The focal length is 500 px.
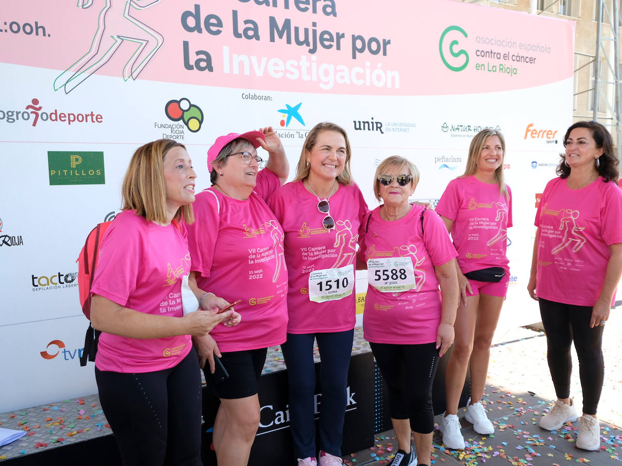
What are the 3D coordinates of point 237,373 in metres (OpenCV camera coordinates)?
(-0.29, 0.56, 1.98)

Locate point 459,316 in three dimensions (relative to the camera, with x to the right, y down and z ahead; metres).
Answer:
(0.83, 0.47, 2.78)

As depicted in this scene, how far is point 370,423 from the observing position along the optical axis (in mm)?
2820

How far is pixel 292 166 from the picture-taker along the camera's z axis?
3.83m

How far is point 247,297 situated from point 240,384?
348 millimetres

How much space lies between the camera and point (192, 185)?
5.68ft

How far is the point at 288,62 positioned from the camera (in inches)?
147

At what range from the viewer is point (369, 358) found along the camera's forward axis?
2755 millimetres

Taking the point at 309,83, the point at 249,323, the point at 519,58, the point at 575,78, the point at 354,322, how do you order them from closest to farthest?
the point at 249,323
the point at 354,322
the point at 309,83
the point at 519,58
the point at 575,78

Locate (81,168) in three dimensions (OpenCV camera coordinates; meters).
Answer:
(-1.42, -0.40, 3.06)

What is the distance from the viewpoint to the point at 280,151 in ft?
7.80

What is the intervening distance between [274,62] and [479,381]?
2.60 m

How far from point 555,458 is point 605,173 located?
1.56m

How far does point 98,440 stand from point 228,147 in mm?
1336

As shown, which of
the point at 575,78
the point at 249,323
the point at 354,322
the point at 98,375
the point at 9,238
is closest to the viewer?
the point at 98,375

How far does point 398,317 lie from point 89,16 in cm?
253

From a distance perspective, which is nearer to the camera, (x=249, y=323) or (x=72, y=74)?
(x=249, y=323)

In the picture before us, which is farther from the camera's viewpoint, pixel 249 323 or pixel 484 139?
pixel 484 139

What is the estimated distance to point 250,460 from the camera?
95.5 inches

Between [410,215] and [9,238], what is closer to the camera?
[410,215]

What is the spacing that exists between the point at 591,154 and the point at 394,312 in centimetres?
143

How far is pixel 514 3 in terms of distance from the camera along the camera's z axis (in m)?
13.0

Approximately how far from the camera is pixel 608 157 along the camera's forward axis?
2682 millimetres
